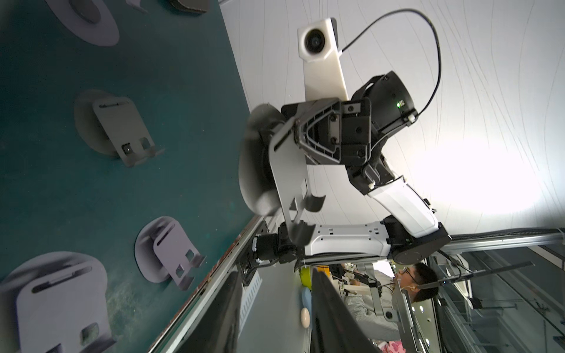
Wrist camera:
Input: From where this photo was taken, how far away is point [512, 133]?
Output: 23.7 inches
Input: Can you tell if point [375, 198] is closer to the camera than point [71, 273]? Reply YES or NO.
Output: NO
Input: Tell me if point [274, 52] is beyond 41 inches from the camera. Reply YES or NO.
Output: NO
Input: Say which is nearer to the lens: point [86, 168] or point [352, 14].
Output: Point [86, 168]
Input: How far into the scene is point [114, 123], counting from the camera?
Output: 9.7 inches
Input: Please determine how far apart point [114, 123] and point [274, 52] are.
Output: 24.1 inches
